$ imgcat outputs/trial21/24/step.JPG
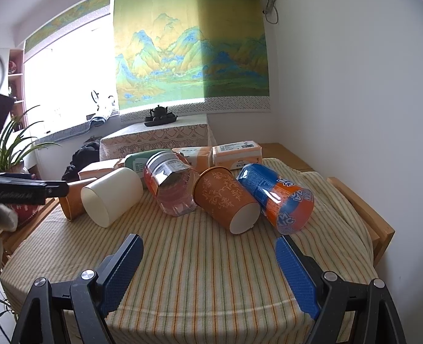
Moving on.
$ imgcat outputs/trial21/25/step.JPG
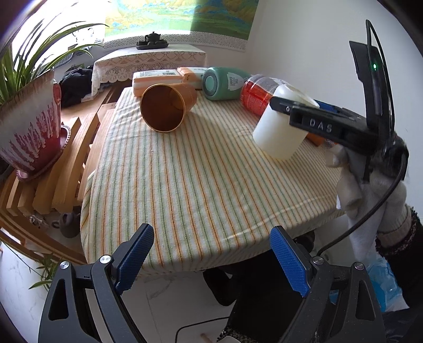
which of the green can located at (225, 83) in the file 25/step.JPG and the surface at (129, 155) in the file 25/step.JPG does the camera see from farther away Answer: green can located at (225, 83) in the file 25/step.JPG
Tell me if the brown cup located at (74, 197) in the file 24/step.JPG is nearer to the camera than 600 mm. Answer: Yes
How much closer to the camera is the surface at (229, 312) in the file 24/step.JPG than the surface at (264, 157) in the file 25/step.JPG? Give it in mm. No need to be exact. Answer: 95
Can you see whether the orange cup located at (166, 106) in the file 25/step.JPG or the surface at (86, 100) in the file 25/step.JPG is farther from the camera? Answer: surface at (86, 100) in the file 25/step.JPG
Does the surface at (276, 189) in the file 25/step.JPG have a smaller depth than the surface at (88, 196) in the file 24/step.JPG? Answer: Yes
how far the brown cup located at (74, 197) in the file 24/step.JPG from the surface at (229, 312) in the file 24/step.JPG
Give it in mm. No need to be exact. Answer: 306
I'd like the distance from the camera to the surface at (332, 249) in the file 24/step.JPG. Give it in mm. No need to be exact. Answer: 188
